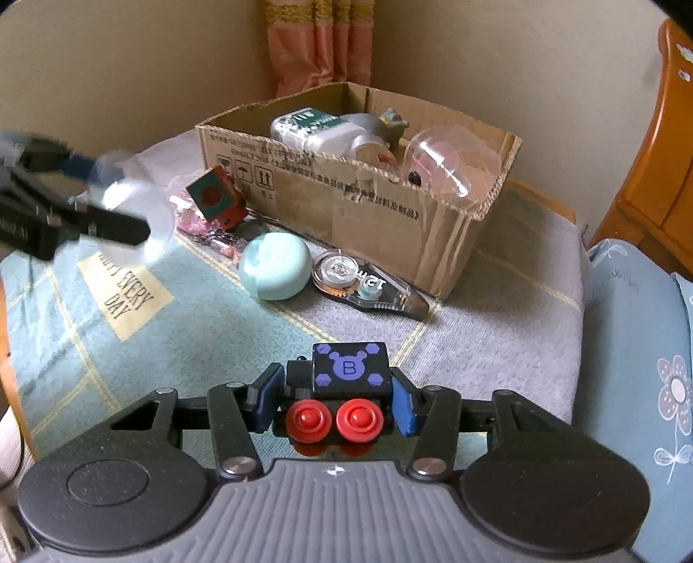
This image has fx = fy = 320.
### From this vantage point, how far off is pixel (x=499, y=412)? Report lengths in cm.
7.6cm

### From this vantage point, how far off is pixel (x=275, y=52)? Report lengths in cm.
59.3cm

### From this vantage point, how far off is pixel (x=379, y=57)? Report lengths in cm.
76.7cm

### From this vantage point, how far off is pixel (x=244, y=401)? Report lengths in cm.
9.8cm

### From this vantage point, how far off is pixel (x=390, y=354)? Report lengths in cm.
19.9cm

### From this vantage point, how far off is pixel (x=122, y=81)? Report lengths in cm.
40.9cm

